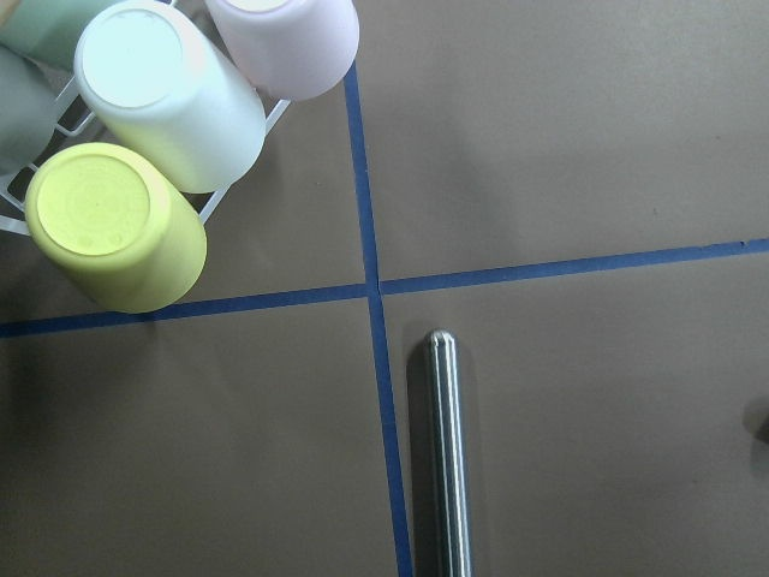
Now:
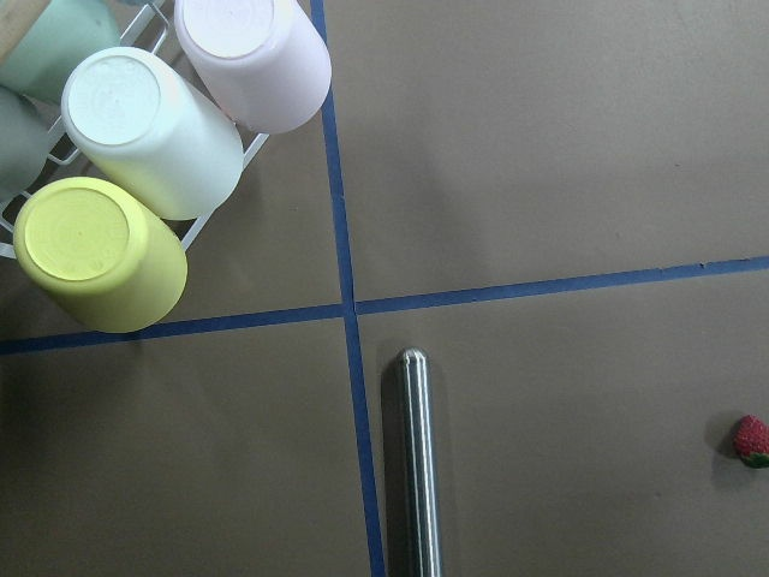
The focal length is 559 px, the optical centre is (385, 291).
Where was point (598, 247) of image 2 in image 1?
[635, 223]
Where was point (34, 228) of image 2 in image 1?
[47, 199]
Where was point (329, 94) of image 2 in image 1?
[355, 58]
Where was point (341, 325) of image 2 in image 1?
[365, 305]
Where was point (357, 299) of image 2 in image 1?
[382, 279]
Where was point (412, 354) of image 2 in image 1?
[441, 335]
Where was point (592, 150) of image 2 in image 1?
[630, 121]
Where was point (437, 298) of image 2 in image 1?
[466, 277]
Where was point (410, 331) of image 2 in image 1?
[437, 311]
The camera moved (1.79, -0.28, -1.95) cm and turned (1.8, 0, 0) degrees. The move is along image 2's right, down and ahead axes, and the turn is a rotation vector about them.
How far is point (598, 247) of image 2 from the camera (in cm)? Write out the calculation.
Same point in image 1: (635, 223)
Lens distortion: small
Corrected for the turn = (635, 223) rotated by (-1.8, 0, 0) degrees = (634, 241)
Disparity in x = 634 − 598 = 36 px
Pixels from centre = 634 − 385 = 249 px
Depth = (focal length × move right − pixels from centre × move ahead) / disparity = (559 × 1.79 − 249 × (-1.95)) / 36 = (1000.61 − (-485.55)) / 36 = 1486.16 / 36 = 41.3 cm
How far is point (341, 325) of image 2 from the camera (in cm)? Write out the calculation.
Same point in image 1: (365, 305)
Lens distortion: small
Corrected for the turn = (365, 305) rotated by (-1.8, 0, 0) degrees = (365, 323)
Disparity in x = 365 − 341 = 24 px
Pixels from centre = 365 − 385 = -20 px
Depth = (focal length × move right − pixels from centre × move ahead) / disparity = (559 × 1.79 − (-20) × (-1.95)) / 24 = (1000.61 − 39) / 24 = 961.61 / 24 = 40.1 cm
